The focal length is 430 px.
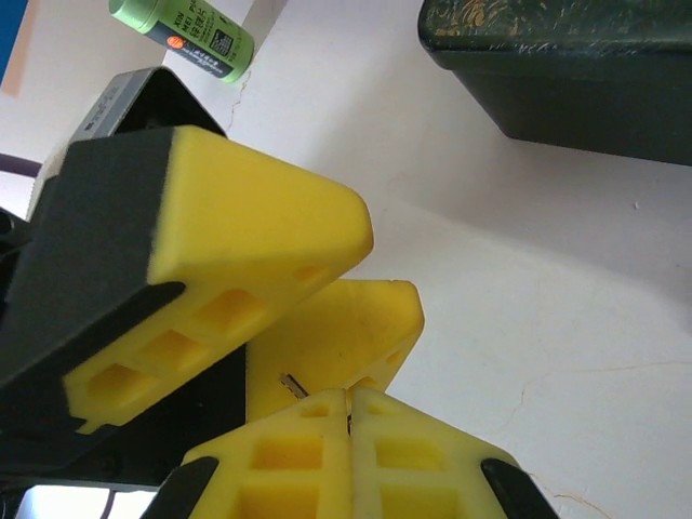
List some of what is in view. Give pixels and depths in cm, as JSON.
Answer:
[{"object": "thin key", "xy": [290, 382], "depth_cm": 11.9}]

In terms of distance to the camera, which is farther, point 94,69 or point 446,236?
point 94,69

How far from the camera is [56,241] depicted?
0.244ft

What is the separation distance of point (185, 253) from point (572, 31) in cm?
12.4

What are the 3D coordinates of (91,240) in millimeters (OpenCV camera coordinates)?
(-42, -3, 71)

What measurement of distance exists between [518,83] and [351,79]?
0.166 meters

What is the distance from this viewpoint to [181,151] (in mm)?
74

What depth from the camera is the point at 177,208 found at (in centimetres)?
6.7

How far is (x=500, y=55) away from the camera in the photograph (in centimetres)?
13.7

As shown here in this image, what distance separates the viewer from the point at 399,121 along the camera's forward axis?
0.864 ft

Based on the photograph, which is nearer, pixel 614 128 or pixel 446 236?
pixel 614 128

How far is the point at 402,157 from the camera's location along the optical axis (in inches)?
10.11

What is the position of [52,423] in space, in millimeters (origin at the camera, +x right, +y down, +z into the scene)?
(-50, 29, 72)

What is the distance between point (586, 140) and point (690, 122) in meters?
0.045

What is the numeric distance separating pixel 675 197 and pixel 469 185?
0.088m

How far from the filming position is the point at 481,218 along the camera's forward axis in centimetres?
21.7

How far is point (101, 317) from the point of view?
0.061 metres

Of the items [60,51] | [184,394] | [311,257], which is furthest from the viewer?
[60,51]
